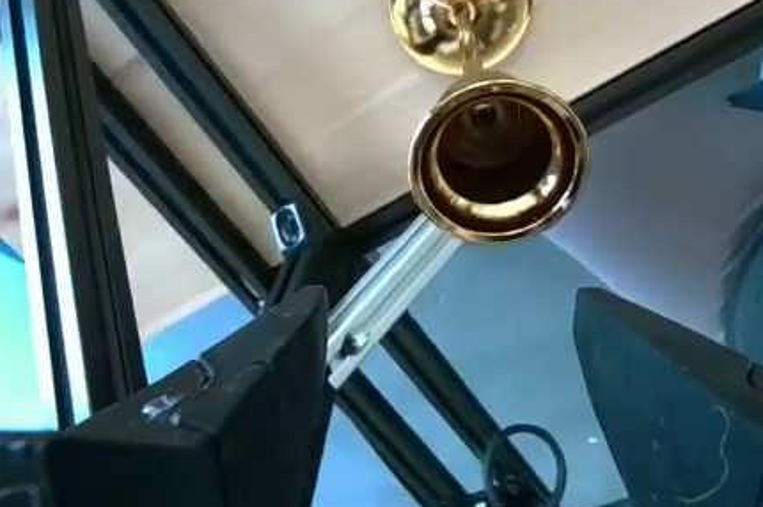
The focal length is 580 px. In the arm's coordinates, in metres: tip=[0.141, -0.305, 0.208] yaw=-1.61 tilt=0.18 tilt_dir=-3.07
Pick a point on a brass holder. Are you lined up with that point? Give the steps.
Brass holder: pixel (497, 151)
Spot straight below the gripper: (411, 52)
Gap right in the picture ≈ 0.011 m
Gap up in the picture ≈ 0.023 m (as if seen from straight overhead; perspective puts the point's pixel below the landing spot)
Picture right, in the arm's axes = (cos(yaw), sin(yaw)) = (cos(-1.61), sin(-1.61)) = (-0.039, -0.999)
Picture up, in the arm's axes = (-sin(yaw), cos(yaw)) = (0.999, -0.039)
Move = gap right × picture right + gap up × picture up = 0.011 × (-0.039, -0.999) + 0.023 × (0.999, -0.039) = (0.023, -0.012) m
Goal = tip + move = (0.141, -0.305) + (0.023, -0.012) = (0.164, -0.317) m
Length of the move = √(0.023² + (-0.012)²) = 0.026 m
Lined up (within 0.02 m)? 0.026 ≥ 0.02, so no
